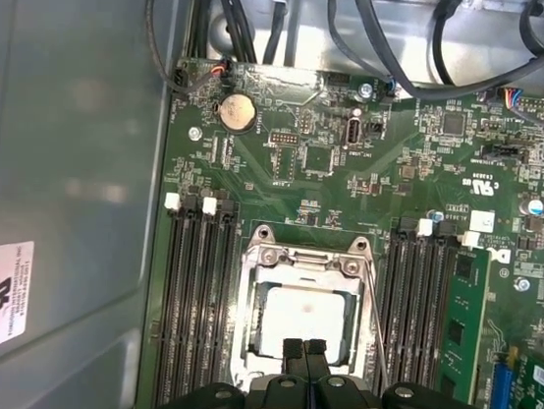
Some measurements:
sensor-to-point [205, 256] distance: 22.3 cm.
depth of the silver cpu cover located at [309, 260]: 21.6 cm.
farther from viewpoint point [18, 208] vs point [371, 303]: Point [371, 303].
